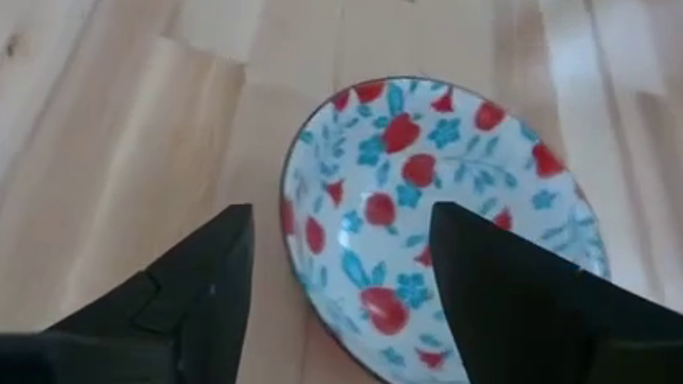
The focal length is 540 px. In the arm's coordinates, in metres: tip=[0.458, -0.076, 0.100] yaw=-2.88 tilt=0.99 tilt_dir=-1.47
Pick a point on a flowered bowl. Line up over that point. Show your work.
Flowered bowl: at (406, 145)
Where the gripper would land: (257, 355)
Gap right in the image ≈ 0.053 m
Gap up in the image ≈ 0.080 m
Image right, in the arm's axes = (cos(yaw), sin(yaw)) = (cos(-2.88), sin(-2.88)) = (-0.966, -0.259)
Image up, in the arm's axes = (-sin(yaw), cos(yaw)) = (0.259, -0.966)
Move = gap right × image right + gap up × image up = 0.053 × (-0.966, -0.259) + 0.080 × (0.259, -0.966) = (-0.030, -0.091) m
New position = tip + move = (0.458, -0.076) + (-0.030, -0.091) = (0.428, -0.167) m
Length of the move = √((-0.030)² + (-0.091)²) = 0.096 m
Already lined up (within 0.02 m)? 0.096 ≥ 0.02, so no
